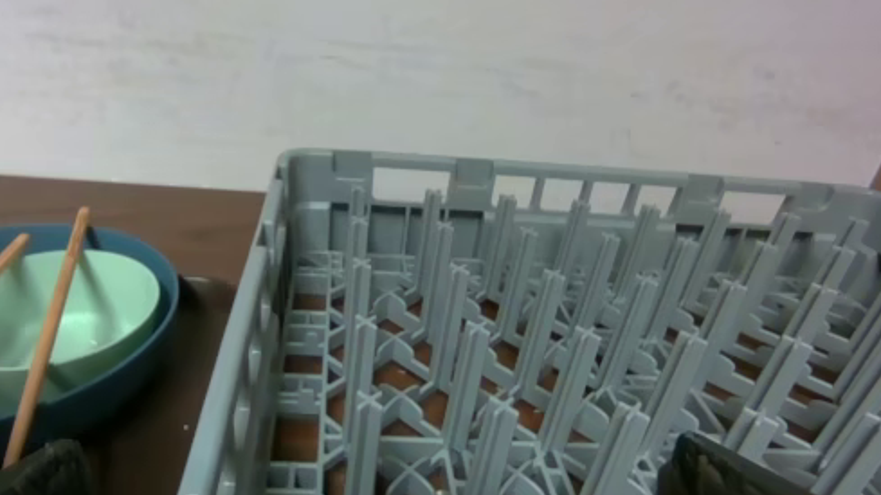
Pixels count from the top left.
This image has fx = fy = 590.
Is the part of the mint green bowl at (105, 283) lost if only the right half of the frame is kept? yes
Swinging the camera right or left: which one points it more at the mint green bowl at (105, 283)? left
